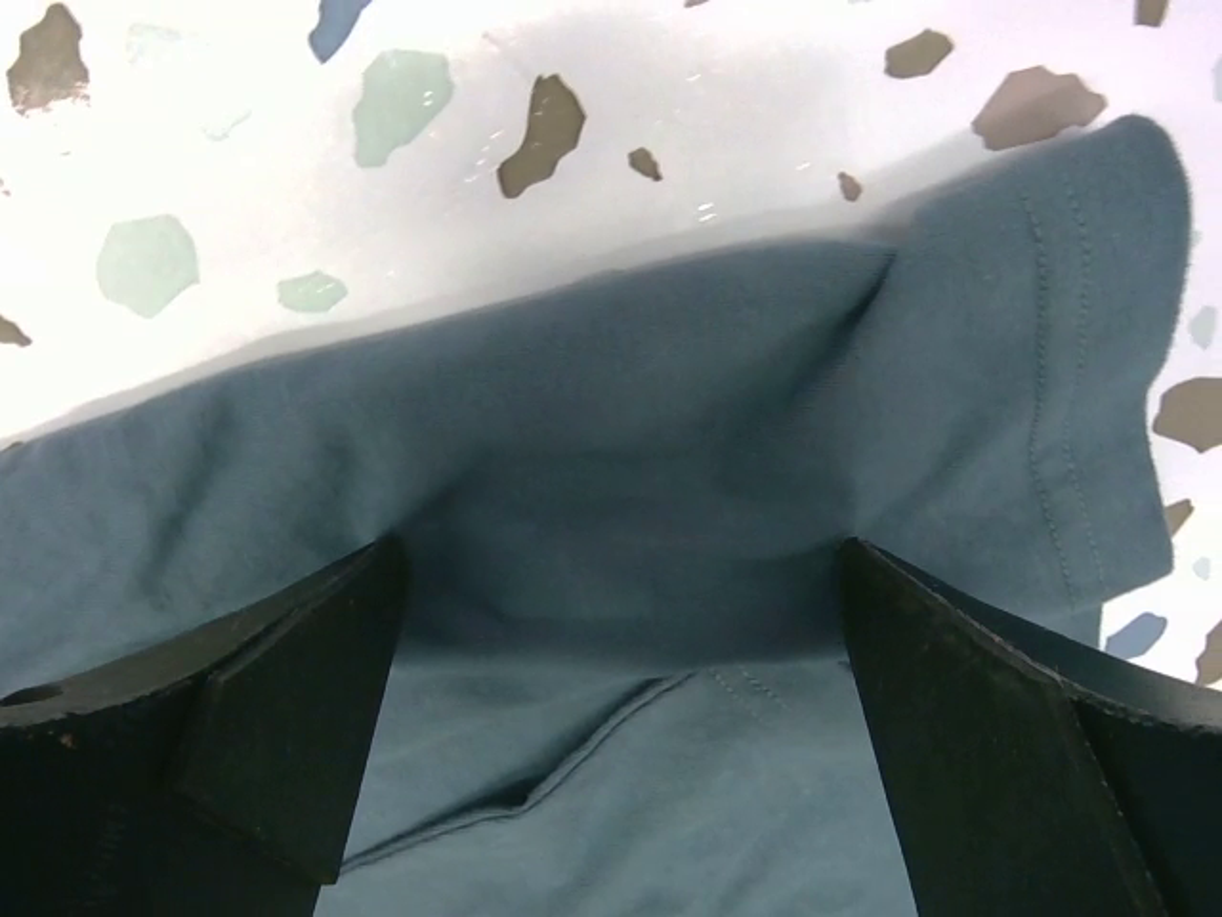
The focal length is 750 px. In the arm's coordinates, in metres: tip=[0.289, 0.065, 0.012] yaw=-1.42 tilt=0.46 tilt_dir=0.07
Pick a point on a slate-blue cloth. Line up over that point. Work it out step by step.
Slate-blue cloth: pixel (621, 467)
Where the gripper would land: (619, 560)
Offset right in the picture: about 0.001 m
Offset up in the picture: about 0.021 m
Picture right, in the arm's axes = (cos(yaw), sin(yaw)) = (cos(-1.42), sin(-1.42)) = (0.150, -0.989)
Picture up, in the arm's axes = (-sin(yaw), cos(yaw)) = (0.989, 0.150)
Move = offset right * picture right + offset up * picture up = 0.001 * (0.150, -0.989) + 0.021 * (0.989, 0.150) = (0.021, 0.002) m
New position = tip + move = (0.289, 0.065) + (0.021, 0.002) = (0.310, 0.067) m
Distance to move = sqrt(0.021^2 + 0.002^2) = 0.021 m
Lined up before moving (within 0.02 m)? 0.021 >= 0.02, so no
